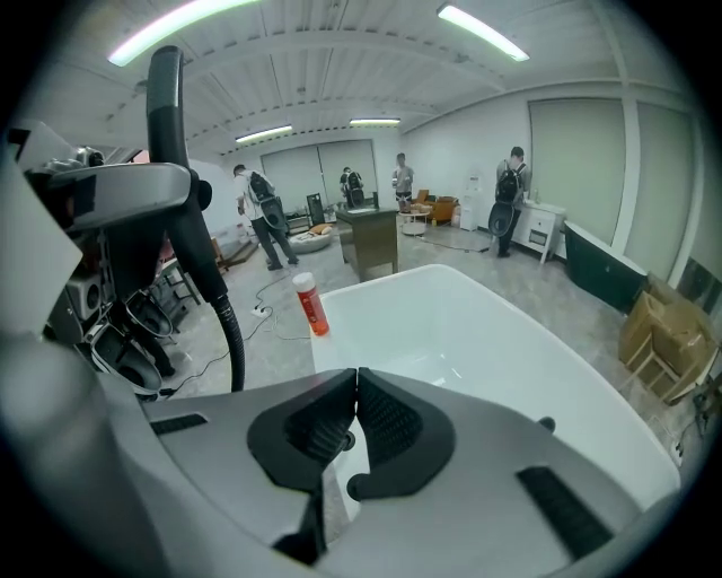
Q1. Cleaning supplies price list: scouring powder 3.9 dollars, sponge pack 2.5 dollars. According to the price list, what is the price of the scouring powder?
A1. The scouring powder costs 3.9 dollars.

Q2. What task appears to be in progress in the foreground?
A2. A gripper is being positioned over a bathtub, possibly to handle an item there or to clean it.

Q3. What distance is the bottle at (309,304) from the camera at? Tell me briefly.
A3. From where the picture was taken, the bottle at (309,304) is about 1.6 feet away.

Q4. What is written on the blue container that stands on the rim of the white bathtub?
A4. The container is red, not blue.

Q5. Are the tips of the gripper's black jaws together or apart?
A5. Together

